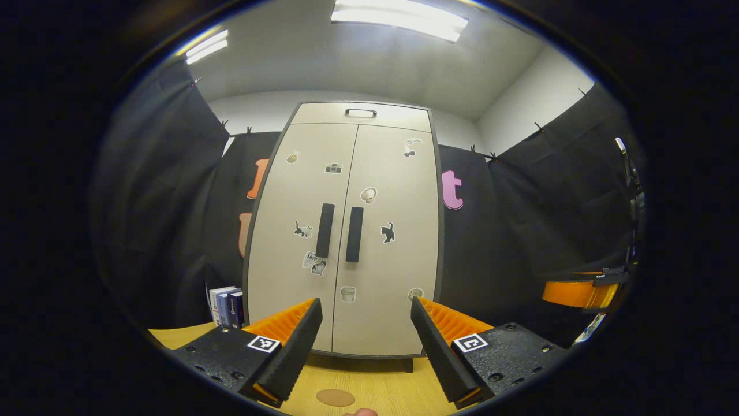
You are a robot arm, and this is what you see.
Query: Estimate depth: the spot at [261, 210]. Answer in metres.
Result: Roughly 0.471 metres from the viewpoint.
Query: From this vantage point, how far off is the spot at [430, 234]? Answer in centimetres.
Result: Around 45.6 centimetres.
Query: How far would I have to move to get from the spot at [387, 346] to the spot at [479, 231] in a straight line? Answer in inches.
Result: My estimate is 33.9 inches.
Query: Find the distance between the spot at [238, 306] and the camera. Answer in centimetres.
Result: 36.9 centimetres.
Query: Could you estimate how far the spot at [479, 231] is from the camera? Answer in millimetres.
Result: Roughly 924 millimetres.
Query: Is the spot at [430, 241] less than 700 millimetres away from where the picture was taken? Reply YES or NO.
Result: YES
